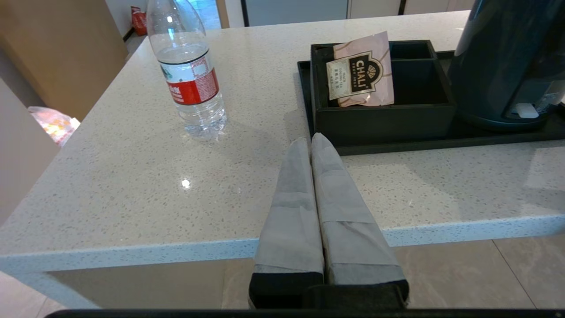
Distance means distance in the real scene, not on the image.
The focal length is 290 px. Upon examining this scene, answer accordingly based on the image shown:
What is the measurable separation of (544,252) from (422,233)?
124.7 cm

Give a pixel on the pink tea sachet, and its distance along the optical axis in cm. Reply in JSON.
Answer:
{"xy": [359, 70], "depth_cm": 35.3}

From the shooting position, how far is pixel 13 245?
0.984ft

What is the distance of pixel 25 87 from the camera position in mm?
1499

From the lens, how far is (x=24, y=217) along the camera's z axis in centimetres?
32.5

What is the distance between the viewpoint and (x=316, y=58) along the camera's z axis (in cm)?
38.7

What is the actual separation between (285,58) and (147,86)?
272 millimetres

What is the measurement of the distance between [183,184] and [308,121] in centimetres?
19.4

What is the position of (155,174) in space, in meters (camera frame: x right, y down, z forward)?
(-0.164, 0.017, 0.365)

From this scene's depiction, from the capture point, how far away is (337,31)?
66.6 cm

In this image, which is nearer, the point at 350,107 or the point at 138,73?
the point at 350,107

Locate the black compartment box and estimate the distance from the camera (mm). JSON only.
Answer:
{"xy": [384, 112], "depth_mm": 332}

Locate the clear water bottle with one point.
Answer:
[189, 75]

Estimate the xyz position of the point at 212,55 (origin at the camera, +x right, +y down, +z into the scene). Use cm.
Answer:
(-14.9, -22.3, 60.7)

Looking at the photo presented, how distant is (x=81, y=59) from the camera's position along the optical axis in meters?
1.885

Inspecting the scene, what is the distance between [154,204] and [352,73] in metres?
0.287

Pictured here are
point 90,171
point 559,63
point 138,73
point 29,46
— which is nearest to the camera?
point 559,63

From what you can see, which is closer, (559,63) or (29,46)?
(559,63)

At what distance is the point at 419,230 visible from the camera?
29.9 centimetres

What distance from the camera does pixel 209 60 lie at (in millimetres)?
336
